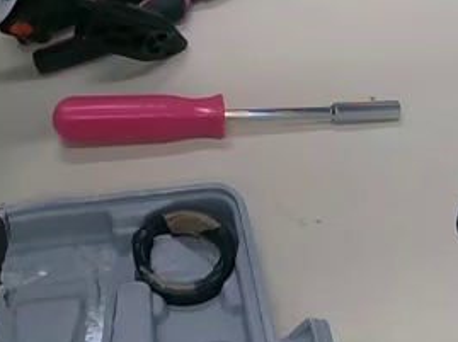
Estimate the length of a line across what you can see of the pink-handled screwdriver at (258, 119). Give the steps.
True span ≈ 18.0 cm
Edges: (53, 119), (397, 119)
Span in the image = 397 - 53 = 344 px
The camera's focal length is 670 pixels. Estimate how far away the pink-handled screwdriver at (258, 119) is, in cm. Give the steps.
Depth = focal length * true span / span in the image = 670 * 18.0 / 344 = 35.1 cm
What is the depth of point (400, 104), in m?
0.360
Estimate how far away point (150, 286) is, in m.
0.274
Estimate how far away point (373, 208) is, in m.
0.312
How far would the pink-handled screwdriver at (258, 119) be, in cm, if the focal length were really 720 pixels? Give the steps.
Depth = focal length * true span / span in the image = 720 * 18.0 / 344 = 37.7 cm
